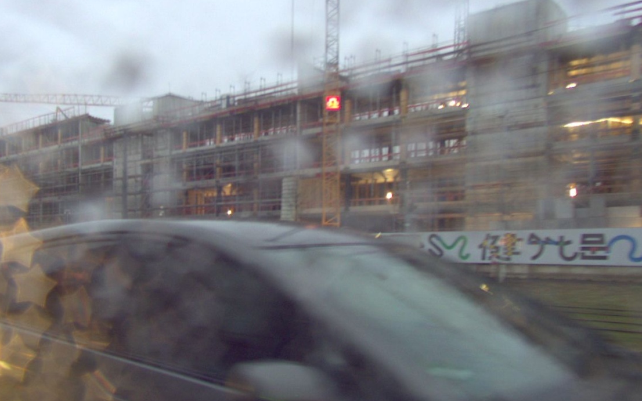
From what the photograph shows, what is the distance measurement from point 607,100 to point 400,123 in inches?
575

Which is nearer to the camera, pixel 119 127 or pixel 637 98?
pixel 637 98

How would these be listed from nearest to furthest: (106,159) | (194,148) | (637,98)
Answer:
(637,98) < (194,148) < (106,159)

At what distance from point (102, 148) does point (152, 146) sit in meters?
10.7

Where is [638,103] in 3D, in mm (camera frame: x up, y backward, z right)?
(6013, -41563, 20231)

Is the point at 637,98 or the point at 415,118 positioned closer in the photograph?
the point at 637,98

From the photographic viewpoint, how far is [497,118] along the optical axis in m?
46.4

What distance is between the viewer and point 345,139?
5345cm

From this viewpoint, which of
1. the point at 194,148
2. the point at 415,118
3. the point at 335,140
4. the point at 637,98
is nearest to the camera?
the point at 637,98

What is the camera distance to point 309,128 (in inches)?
2198

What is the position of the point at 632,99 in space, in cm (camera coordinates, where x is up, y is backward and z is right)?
(624, -4143, 1980)

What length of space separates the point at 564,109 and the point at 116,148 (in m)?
51.1

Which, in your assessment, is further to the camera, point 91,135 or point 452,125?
point 91,135

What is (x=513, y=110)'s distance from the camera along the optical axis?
45.7 metres

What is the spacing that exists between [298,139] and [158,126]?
19351 millimetres

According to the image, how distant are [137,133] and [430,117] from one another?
1459 inches

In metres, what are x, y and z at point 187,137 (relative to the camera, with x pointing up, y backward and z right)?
(7.11, -65.86, -15.37)

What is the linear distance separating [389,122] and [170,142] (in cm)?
2831

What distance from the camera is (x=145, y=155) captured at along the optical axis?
6996 centimetres

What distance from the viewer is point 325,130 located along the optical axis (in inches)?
1994

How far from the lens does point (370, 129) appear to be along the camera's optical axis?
173ft

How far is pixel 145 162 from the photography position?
227 ft

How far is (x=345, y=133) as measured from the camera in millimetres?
53667
